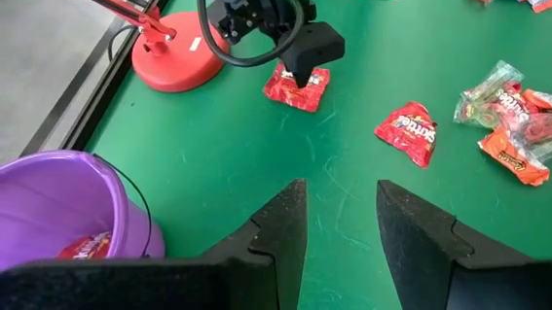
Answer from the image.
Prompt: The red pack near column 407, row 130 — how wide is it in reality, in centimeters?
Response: 6.9 cm.

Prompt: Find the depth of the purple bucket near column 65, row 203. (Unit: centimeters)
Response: 32.4 cm.

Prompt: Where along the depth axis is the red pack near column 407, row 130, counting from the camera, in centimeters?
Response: 39.9 cm.

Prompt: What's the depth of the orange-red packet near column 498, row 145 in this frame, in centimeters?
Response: 37.3 cm.

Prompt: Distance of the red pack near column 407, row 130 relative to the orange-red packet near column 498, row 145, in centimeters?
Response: 10.7 cm.

